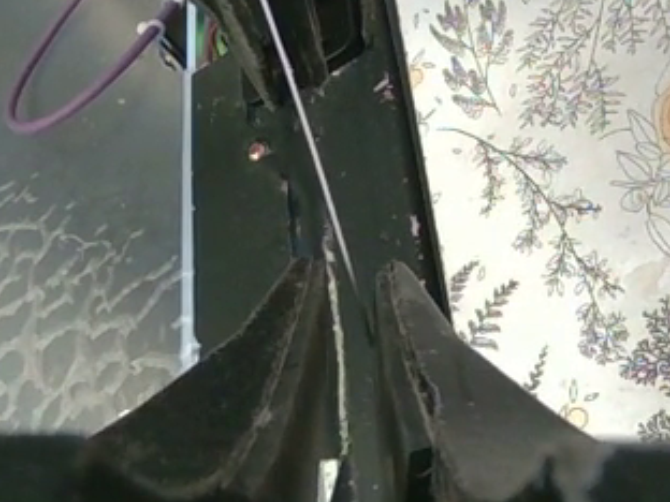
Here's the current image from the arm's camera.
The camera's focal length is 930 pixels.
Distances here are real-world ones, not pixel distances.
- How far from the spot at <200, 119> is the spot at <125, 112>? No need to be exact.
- 7 cm
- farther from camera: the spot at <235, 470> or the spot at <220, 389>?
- the spot at <220, 389>
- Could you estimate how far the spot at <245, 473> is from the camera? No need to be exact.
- 7 cm
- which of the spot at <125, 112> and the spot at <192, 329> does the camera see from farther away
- the spot at <125, 112>
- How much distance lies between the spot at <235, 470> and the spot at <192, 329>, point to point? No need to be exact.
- 37 cm
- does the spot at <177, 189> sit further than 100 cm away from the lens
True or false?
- false
